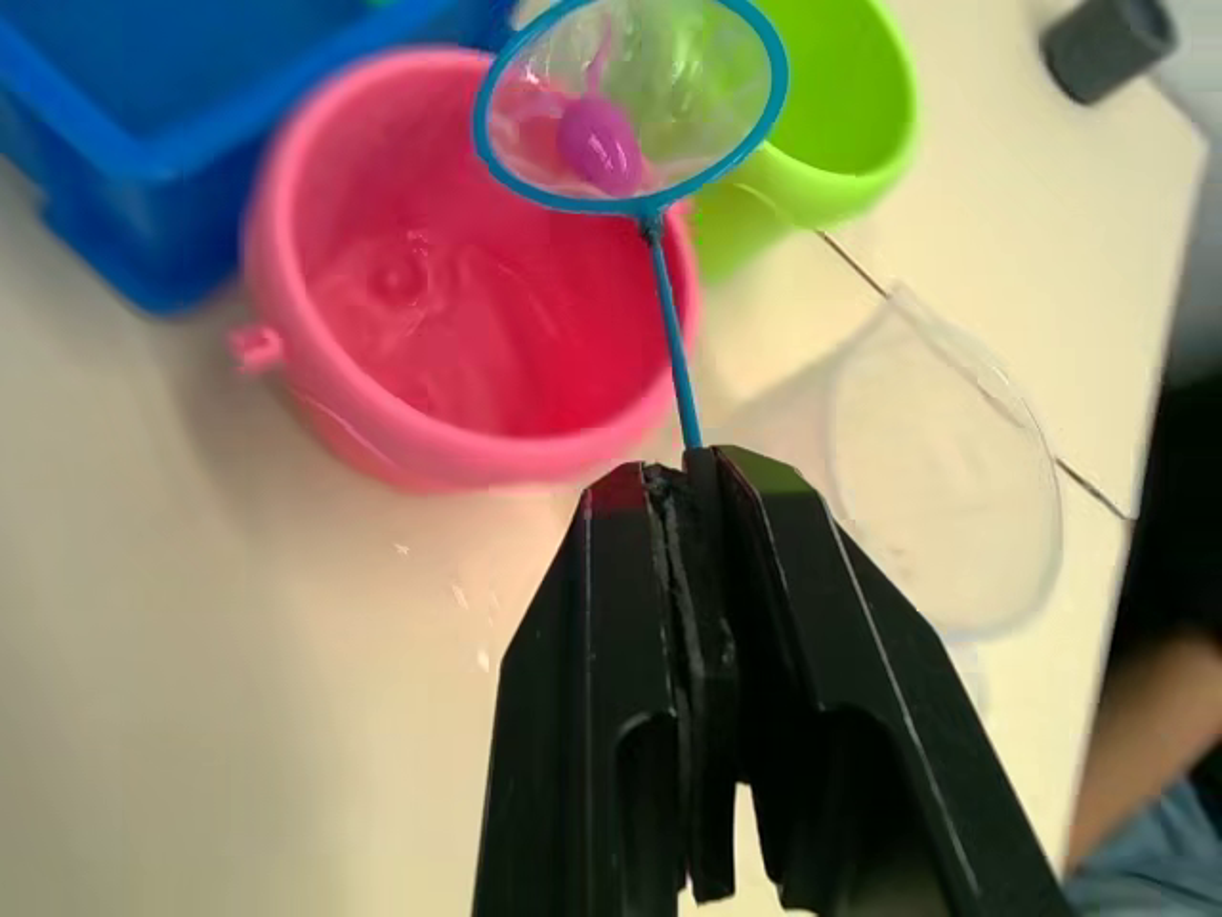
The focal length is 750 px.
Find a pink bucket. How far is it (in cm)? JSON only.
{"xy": [464, 335], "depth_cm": 25.4}
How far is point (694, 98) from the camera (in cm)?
17.2
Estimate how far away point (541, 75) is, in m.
0.18
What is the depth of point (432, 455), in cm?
17.3
